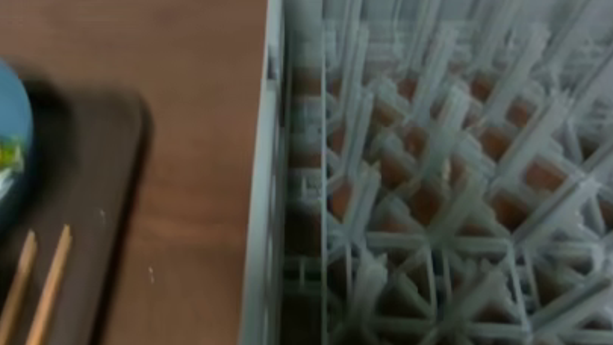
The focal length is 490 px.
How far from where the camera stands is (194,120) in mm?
389

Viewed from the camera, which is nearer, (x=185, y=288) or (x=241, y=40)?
(x=185, y=288)

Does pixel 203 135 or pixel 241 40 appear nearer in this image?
pixel 203 135

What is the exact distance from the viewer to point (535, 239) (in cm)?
30.8

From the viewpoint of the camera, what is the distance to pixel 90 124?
1.237ft

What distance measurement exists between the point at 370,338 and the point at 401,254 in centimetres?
5.9

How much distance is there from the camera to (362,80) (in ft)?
1.335

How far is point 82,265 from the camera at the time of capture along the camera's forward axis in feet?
1.017

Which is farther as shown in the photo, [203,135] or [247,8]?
[247,8]

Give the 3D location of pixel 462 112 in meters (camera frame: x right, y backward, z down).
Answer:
(0.087, -0.297, -0.033)

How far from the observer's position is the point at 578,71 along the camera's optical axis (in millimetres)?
414

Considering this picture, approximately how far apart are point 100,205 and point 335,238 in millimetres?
168

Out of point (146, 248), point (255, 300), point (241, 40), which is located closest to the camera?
point (255, 300)

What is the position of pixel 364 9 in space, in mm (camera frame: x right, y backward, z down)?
(45, -424, -133)

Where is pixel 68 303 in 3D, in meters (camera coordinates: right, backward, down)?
(-0.154, -0.295, 0.085)

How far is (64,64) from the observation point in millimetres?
417

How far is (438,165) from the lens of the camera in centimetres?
34.0

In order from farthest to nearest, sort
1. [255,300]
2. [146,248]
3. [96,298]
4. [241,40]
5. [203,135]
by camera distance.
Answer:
[241,40] → [203,135] → [146,248] → [96,298] → [255,300]

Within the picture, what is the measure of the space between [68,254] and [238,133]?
0.155m

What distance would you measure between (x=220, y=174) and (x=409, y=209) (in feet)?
0.445

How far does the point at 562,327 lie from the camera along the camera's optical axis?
10.84 inches

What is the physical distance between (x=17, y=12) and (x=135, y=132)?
0.210 meters

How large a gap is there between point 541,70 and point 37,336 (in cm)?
40.9
